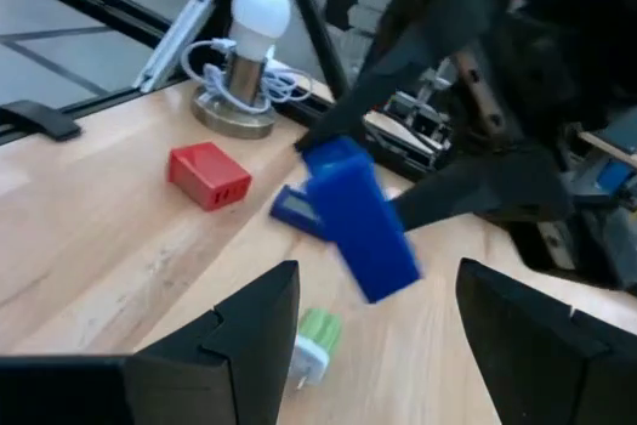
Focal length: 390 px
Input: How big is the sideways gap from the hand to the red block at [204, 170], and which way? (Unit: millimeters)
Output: left by 122 mm
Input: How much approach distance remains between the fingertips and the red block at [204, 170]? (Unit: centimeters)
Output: 21.6 cm
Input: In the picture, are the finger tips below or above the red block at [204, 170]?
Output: below
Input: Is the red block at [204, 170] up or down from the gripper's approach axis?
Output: down
